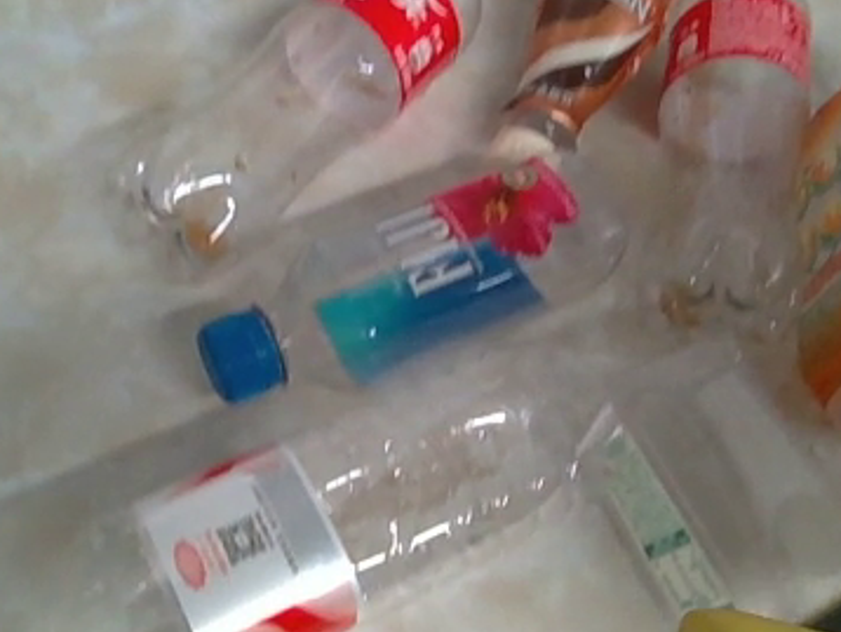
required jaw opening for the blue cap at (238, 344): 26 millimeters
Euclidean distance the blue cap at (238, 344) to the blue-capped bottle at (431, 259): 74 millimeters
